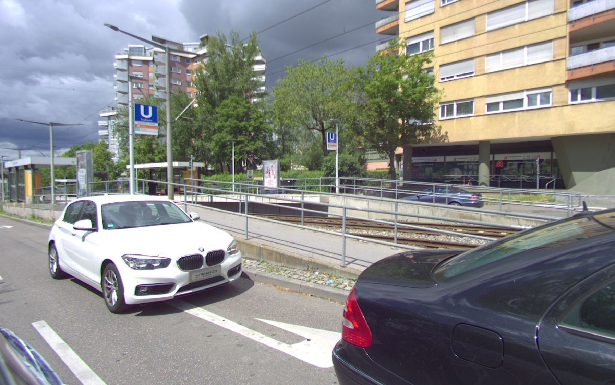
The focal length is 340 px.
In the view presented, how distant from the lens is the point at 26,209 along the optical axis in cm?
2146

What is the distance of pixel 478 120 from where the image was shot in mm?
24208

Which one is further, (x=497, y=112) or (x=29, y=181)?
(x=497, y=112)

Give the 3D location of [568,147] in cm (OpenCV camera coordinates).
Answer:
(1644, -278, 2177)

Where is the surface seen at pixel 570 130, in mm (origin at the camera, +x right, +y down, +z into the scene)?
(15774, -3626, 20675)

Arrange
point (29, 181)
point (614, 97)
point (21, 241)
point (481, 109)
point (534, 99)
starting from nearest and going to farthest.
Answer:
1. point (21, 241)
2. point (614, 97)
3. point (29, 181)
4. point (534, 99)
5. point (481, 109)

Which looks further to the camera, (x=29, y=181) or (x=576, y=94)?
(x=576, y=94)

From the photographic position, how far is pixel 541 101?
21801mm

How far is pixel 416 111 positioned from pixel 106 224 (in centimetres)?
2069

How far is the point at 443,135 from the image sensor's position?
85.2 feet

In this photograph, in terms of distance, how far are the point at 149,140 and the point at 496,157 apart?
48909 mm

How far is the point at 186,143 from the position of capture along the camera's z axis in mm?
55158

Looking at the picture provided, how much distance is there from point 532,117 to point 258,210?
720 inches

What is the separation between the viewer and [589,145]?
829 inches

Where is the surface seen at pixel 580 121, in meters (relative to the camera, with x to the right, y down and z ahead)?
(16.07, -4.09, 20.31)

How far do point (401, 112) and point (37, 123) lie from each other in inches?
1603

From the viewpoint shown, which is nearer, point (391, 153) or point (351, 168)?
point (391, 153)

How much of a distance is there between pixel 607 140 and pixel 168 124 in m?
26.1

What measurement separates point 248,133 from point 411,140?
36265 mm

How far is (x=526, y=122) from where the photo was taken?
22.2 m

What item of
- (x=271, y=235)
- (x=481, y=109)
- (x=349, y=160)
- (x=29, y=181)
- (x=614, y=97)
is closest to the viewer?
(x=271, y=235)

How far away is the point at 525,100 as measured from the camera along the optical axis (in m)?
22.3

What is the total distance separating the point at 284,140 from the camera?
65714mm
